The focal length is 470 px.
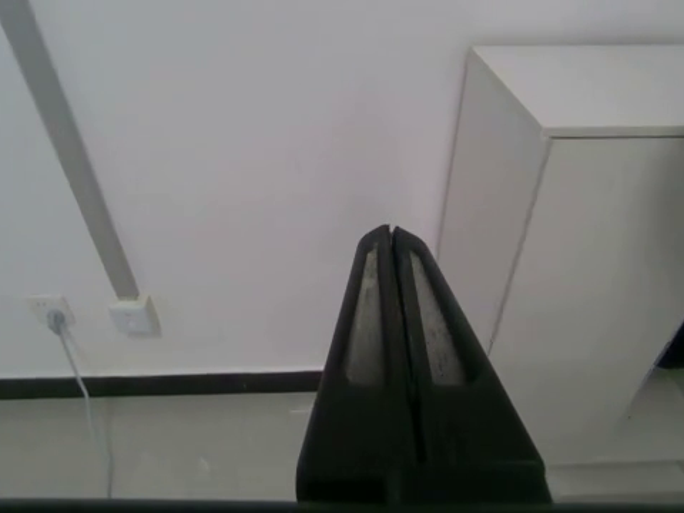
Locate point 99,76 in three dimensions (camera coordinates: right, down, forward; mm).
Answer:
(-327, -242, 636)

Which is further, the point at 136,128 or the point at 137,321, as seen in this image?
the point at 137,321

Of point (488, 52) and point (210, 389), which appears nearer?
point (488, 52)

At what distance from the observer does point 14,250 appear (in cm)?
81.7

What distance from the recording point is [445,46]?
0.625 meters

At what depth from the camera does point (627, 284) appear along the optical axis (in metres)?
0.522

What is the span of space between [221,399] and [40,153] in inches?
24.99

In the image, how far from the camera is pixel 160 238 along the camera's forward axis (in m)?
0.808

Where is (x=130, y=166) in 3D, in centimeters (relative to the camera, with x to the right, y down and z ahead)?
(-32.3, -13.8, 72.0)

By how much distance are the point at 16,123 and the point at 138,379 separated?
0.591m

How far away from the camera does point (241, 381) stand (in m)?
1.053

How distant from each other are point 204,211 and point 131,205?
0.115 meters

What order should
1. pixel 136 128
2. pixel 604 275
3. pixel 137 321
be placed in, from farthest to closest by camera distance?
pixel 137 321 > pixel 136 128 > pixel 604 275

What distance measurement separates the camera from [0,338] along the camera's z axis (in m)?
0.956

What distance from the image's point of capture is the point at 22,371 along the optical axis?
102.4 cm

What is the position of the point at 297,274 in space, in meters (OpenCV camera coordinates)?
(-0.083, 0.033, 0.870)

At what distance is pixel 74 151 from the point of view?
69.0cm

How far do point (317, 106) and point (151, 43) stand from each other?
227mm

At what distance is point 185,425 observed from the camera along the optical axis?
3.390ft

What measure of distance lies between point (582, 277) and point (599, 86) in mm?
201

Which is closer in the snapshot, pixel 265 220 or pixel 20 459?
pixel 265 220

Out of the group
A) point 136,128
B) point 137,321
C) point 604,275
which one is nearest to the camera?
point 604,275

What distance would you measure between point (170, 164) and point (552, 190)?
0.548 m
